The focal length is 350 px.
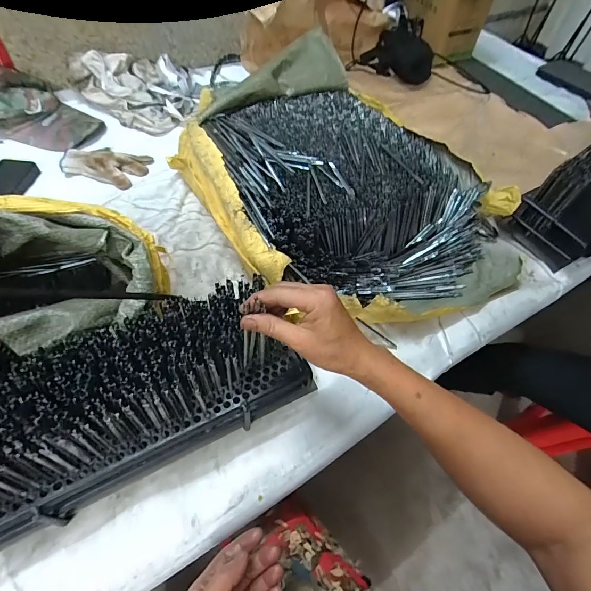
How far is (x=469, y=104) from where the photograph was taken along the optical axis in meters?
0.976

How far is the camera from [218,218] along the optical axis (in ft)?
1.963

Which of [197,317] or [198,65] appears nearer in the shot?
[197,317]

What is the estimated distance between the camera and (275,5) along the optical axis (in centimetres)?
87.3

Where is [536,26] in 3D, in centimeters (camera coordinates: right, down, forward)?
(111.0, -123.7, 160.2)

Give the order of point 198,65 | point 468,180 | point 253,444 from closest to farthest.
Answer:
point 253,444 → point 468,180 → point 198,65

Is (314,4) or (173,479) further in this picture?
(314,4)

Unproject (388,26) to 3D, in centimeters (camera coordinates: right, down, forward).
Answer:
(31.2, -89.8, 116.4)

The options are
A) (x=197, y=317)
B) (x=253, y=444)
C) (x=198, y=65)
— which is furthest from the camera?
(x=198, y=65)

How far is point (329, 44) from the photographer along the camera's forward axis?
0.775 meters

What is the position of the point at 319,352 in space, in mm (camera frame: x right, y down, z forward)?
(21, 51, 312)

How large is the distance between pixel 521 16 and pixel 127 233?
2083mm

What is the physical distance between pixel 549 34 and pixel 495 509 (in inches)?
93.19

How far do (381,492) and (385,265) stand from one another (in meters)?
0.694

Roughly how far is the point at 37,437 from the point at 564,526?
43.4 cm

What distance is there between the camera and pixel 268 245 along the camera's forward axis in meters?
0.495

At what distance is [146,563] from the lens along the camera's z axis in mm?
372

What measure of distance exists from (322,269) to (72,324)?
1.092 feet

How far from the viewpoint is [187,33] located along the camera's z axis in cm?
100.6

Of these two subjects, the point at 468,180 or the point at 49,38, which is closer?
the point at 468,180

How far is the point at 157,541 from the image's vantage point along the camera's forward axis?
0.382 meters

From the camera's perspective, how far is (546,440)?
1.104 metres

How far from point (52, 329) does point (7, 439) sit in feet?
0.483
